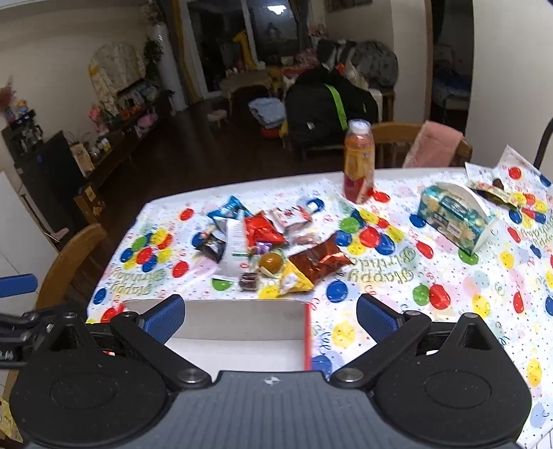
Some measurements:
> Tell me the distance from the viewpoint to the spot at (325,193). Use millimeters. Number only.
637
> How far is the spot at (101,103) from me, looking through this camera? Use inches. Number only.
103.3
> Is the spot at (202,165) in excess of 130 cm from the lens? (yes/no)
yes
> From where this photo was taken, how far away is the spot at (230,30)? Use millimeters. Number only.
3801
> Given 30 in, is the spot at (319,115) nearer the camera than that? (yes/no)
no
